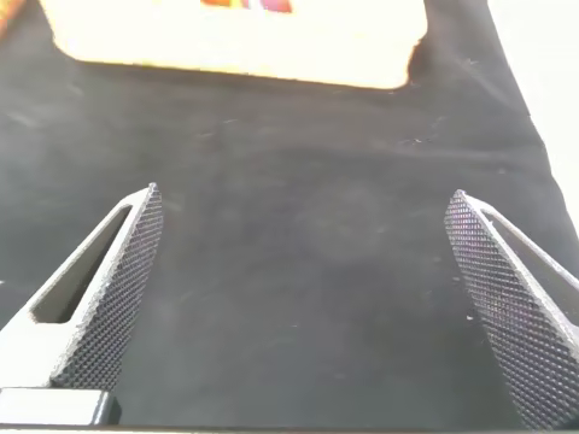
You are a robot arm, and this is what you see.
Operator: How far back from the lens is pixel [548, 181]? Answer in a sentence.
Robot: It's roughly 0.385 m from the lens.
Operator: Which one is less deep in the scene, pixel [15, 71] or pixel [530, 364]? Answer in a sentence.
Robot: The nearer one is pixel [530, 364].
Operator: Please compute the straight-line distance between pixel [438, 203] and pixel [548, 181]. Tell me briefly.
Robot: ~0.119 m
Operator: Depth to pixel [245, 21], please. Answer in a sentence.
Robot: It's roughly 0.387 m from the lens.
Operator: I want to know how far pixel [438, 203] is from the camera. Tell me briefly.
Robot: 0.361 m or so.
